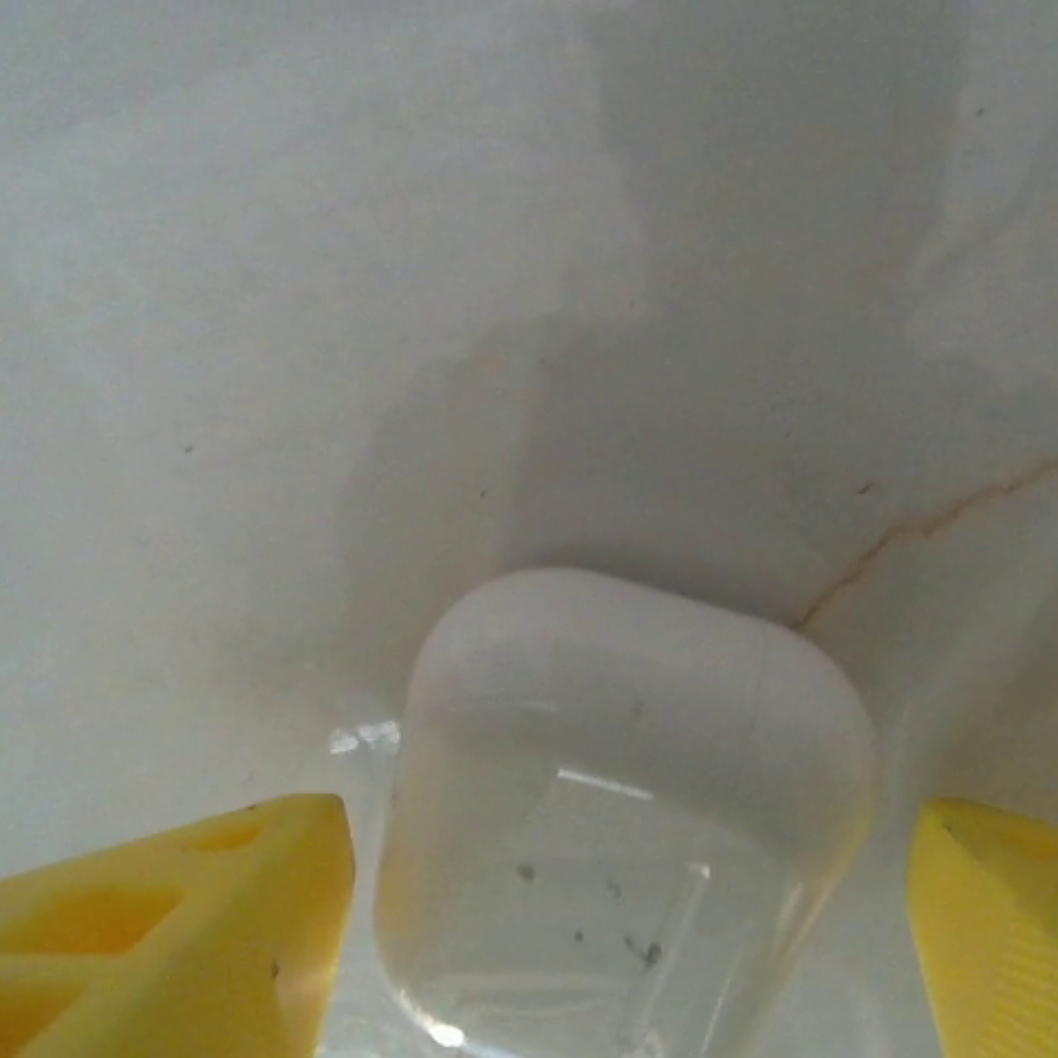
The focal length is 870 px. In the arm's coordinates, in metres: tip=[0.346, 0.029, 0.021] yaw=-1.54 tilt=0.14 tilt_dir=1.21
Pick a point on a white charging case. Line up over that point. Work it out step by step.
White charging case: pixel (622, 816)
Going straight down, the gripper lands at: (629, 838)
Gap right in the picture ≈ 0.002 m
Gap up in the picture ≈ 0.020 m
Picture right, in the arm's axes = (cos(yaw), sin(yaw)) = (cos(-1.54), sin(-1.54)) = (0.031, -1.000)
Picture up, in the arm's axes = (-sin(yaw), cos(yaw)) = (1.000, 0.031)
Move = gap right · picture right + gap up · picture up = 0.002 · (0.031, -1.000) + 0.020 · (1.000, 0.031) = (0.020, -0.001) m
Target = tip + move = (0.346, 0.029) + (0.020, -0.001) = (0.366, 0.028) m
Length of the move = √(0.020² + (-0.001)²) = 0.02002 m
Lined up already (within 0.02 m)? 0.02002 ≥ 0.02, so no
